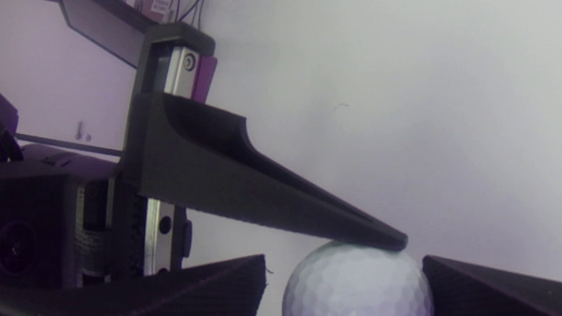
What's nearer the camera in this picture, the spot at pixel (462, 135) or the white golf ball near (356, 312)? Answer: white golf ball near (356, 312)
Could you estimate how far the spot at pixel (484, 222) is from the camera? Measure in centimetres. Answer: 19.0
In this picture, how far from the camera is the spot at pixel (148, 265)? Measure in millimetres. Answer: 130
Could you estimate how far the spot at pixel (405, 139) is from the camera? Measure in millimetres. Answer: 253
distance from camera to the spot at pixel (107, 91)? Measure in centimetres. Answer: 242.8
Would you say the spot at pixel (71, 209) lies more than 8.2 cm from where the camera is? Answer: yep
